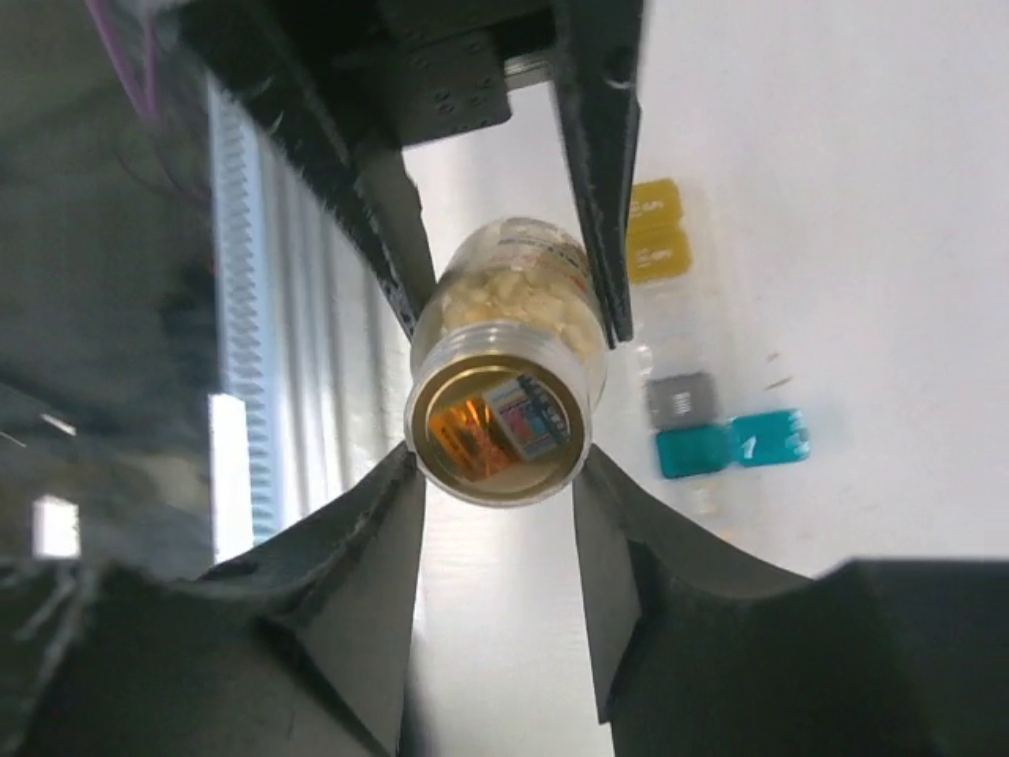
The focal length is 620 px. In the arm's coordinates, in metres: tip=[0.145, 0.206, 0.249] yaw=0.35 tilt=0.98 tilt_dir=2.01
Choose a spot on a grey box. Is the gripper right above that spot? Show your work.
Grey box: at (681, 401)
Spot straight below the gripper: (501, 455)
Gap right in the image: about 0.073 m
Gap up in the image: about 0.027 m
Image right, in the arm's axes = (cos(yaw), sin(yaw)) = (cos(0.35), sin(0.35)) = (0.939, 0.343)
Image up, in the arm's axes = (-sin(yaw), cos(yaw)) = (-0.343, 0.939)
Move = gap right * image right + gap up * image up = 0.073 * (0.939, 0.343) + 0.027 * (-0.343, 0.939) = (0.059, 0.050) m
New position = tip + move = (0.145, 0.206) + (0.059, 0.050) = (0.204, 0.256) m
Distance to move = sqrt(0.059^2 + 0.050^2) = 0.077 m
Lined up (within 0.02 m)? 0.077 >= 0.02, so no
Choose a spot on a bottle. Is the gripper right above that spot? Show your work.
Bottle: at (510, 339)
Spot straight below the gripper: (501, 455)
Gap right in the image: about 0.006 m
Gap up in the image: about 0.025 m
Image right, in the arm's axes = (cos(yaw), sin(yaw)) = (cos(0.35), sin(0.35)) = (0.939, 0.343)
Image up, in the arm's axes = (-sin(yaw), cos(yaw)) = (-0.343, 0.939)
Move = gap right * image right + gap up * image up = 0.006 * (0.939, 0.343) + 0.025 * (-0.343, 0.939) = (-0.003, 0.026) m
New position = tip + move = (0.145, 0.206) + (-0.003, 0.026) = (0.142, 0.232) m
Distance to move = sqrt((-0.003)^2 + 0.026^2) = 0.026 m
Lined up (within 0.02 m)? 0.026 >= 0.02, so no
